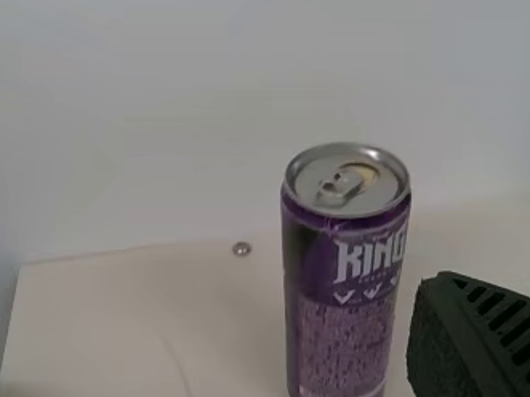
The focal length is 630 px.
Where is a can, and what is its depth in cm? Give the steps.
Pixel: (346, 194)
Opposite edges: (285, 283), (397, 283)
Size in pixels = 397 - 285 = 112 px
Actual size ≈ 5.2 cm
Distance = focal length × actual size / size in pixels = 630 × 5.2 / 112 = 29.2 cm
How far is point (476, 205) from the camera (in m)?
0.48
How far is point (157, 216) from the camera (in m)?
0.46
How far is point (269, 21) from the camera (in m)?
0.38
